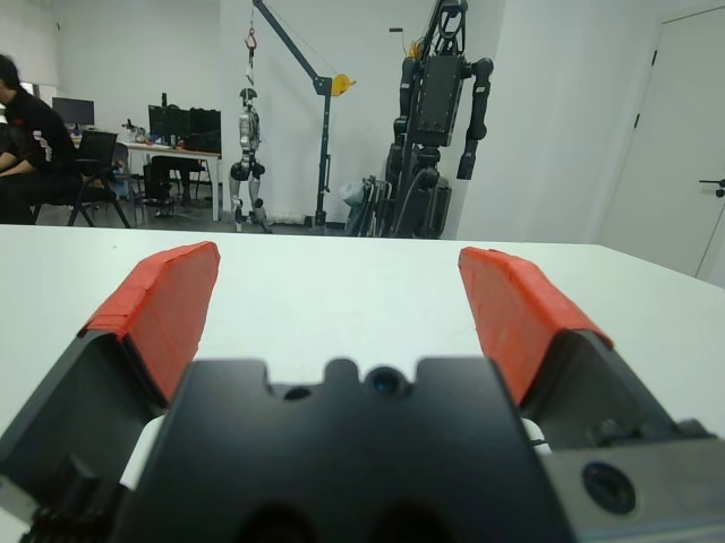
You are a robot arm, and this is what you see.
point-to-point distance the spot at <177, 96>–the seated person at <27, 141> ... 2.47m
depth difference (the spot at <137, 91> farther than the seated person at <27, 141>) ... 2.01m
straight-line distance the spot at <540, 45> to the spot at <539, 352> ... 3.08m
depth to the spot at <177, 96> ... 3.85m
the spot at <540, 45> camera range ... 2.31m
